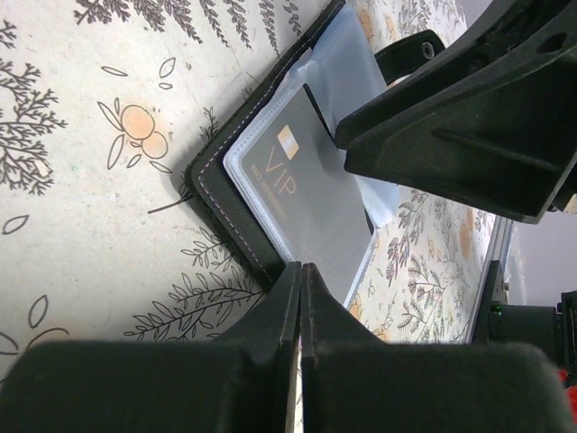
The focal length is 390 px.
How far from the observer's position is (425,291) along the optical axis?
0.278 meters

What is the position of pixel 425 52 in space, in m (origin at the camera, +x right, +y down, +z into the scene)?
(0.078, -0.093, 0.217)

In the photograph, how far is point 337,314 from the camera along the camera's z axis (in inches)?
3.63

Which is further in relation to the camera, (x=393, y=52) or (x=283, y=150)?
(x=393, y=52)

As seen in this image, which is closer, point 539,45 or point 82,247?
point 82,247

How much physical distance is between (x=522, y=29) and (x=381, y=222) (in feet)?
0.352

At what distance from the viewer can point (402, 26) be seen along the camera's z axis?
29.1 centimetres

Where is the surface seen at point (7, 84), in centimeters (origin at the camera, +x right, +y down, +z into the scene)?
(-6.0, -2.8, 8.6)

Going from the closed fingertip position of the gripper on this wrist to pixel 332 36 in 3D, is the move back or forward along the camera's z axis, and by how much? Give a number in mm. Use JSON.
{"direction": "forward", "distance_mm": 30}

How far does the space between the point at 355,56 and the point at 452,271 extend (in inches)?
8.72

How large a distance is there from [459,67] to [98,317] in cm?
16.3

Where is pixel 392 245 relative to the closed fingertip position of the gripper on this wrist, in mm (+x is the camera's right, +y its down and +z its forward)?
(60, -2, 90)

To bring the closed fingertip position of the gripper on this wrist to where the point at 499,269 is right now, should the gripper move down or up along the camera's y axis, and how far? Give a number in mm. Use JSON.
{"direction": "down", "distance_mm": 45}

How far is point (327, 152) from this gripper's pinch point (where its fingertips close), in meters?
0.054

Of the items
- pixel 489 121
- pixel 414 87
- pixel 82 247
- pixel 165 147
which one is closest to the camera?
pixel 82 247

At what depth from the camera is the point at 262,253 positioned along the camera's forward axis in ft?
0.443

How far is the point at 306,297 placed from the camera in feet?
0.347

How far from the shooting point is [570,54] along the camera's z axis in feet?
0.409

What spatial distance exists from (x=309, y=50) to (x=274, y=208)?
0.255 feet

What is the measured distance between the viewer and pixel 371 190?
199mm

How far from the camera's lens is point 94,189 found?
0.098m

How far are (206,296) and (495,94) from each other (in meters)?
0.124

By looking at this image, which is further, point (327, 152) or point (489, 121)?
point (327, 152)

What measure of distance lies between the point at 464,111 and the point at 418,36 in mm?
96

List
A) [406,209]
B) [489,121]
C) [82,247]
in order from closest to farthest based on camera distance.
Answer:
[82,247] < [489,121] < [406,209]

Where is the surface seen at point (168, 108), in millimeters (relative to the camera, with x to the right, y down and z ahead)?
(-36, -32, 118)

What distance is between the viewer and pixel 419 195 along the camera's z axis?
28.6 centimetres
